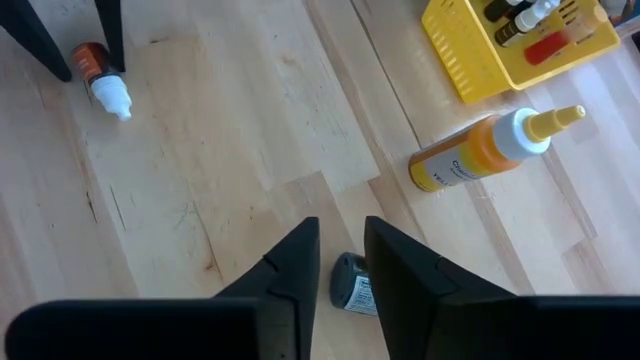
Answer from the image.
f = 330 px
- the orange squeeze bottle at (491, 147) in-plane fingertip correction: 8.7 centimetres right; 0.8 centimetres up.
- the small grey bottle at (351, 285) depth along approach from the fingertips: 6.0 centimetres.
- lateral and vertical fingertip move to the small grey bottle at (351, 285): 0.9 centimetres right; 6.9 centimetres down.
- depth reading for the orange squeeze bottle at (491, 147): 18.4 centimetres.
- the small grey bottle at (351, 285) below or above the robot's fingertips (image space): Below.
